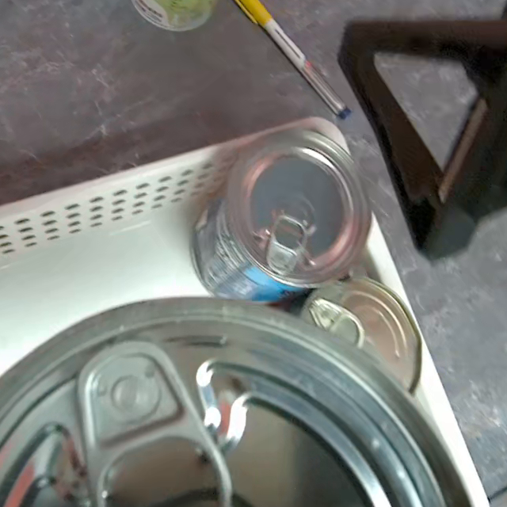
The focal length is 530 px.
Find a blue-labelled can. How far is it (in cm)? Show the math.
Location: (277, 236)
Edge pixels: (250, 146), (302, 291)
Apparent span = √((302 - 250)² + (291 - 146)²) = 154 px
Real span ≈ 8.0 cm
Depth = focal length × real span / apparent span = 530 × 8.0 / 154 = 27.5 cm
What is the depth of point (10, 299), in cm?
36.1
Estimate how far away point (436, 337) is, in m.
0.420
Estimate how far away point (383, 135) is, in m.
0.177
